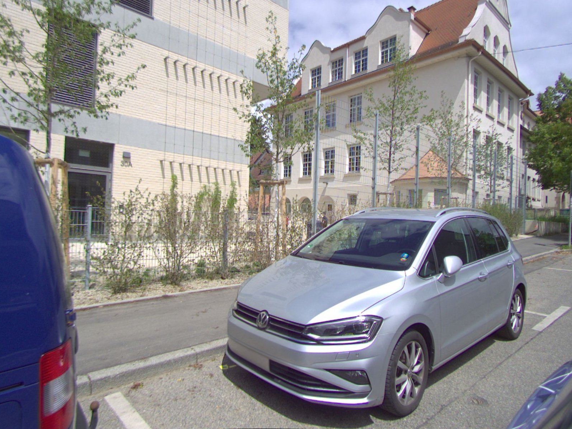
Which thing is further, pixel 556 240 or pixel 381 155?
pixel 381 155

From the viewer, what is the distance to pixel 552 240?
1701cm

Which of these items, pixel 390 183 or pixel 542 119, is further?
pixel 542 119

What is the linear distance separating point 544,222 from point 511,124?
1183cm

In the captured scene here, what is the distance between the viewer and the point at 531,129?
42.8 metres

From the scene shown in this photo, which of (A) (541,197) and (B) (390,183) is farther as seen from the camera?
(A) (541,197)

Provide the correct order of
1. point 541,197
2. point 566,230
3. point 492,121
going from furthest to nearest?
1. point 541,197
2. point 492,121
3. point 566,230

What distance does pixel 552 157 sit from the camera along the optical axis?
34.2 metres

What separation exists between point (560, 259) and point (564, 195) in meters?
47.0

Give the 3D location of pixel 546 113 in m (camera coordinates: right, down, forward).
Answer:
(28.04, -10.12, 37.80)

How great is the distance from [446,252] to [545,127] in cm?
3858

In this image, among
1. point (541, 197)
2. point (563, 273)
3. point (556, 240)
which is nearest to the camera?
point (563, 273)

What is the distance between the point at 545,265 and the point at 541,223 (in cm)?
1153

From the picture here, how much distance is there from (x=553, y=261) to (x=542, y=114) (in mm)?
34258

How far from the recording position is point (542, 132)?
3404 cm

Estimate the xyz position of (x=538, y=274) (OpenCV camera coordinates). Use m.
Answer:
(6.60, 1.45, 9.18)

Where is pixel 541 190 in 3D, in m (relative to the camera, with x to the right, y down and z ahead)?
(34.71, -3.03, 47.82)

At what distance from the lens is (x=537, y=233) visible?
65.2ft

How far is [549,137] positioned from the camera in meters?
34.1

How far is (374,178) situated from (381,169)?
0.90 metres

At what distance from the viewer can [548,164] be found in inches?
1381

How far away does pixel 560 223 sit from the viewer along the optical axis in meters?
22.7

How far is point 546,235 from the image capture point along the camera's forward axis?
63.9 ft
